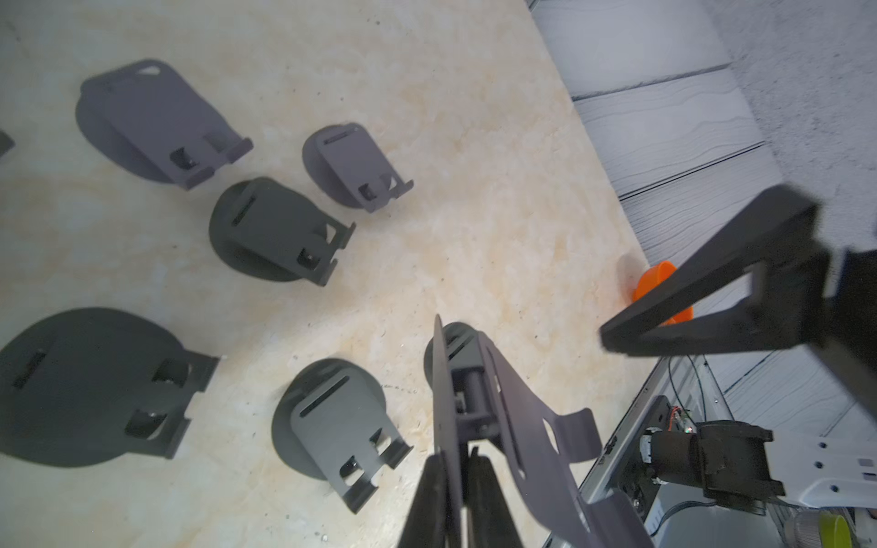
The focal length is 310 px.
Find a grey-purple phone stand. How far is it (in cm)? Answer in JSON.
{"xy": [144, 118], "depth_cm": 20.9}
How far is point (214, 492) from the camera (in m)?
0.196
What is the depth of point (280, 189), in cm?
24.7
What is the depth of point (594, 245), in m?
0.526
